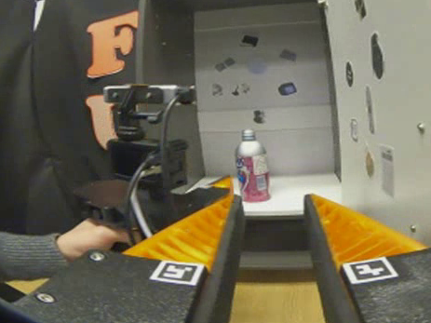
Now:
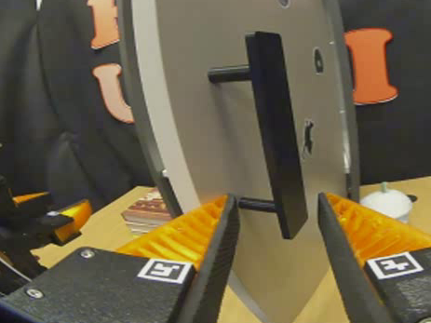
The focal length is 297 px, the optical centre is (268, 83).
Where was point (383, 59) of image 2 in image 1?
hidden
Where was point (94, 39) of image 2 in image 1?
[90, 67]
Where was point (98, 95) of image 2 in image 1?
[87, 124]
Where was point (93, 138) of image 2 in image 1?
[78, 166]
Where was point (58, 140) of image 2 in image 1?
[42, 165]
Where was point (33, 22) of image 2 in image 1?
[28, 42]
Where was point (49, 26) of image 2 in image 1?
[44, 48]
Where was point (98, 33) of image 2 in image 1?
[95, 61]
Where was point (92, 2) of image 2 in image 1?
[92, 29]
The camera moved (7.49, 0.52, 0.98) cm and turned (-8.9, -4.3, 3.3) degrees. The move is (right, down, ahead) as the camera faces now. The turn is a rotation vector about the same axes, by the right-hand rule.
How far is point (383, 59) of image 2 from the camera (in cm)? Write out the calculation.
Same point in image 1: hidden, so can't triangulate
Depth: about 101.1 cm
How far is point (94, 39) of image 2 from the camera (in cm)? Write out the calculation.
Same point in image 1: (90, 67)
Lens distortion: too large to triangulate
Depth: about 114.6 cm
